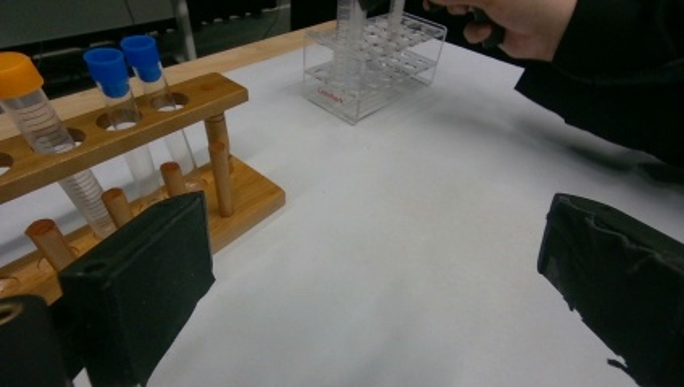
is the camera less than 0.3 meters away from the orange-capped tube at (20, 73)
yes
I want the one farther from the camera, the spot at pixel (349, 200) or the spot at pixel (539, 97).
the spot at pixel (539, 97)
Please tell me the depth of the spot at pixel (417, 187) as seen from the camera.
approx. 0.305 meters
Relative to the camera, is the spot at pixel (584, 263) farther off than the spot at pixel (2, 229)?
no
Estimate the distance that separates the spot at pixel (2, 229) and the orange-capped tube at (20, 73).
approx. 0.149 meters
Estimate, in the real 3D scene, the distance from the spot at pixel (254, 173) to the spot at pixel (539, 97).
approx. 0.290 meters
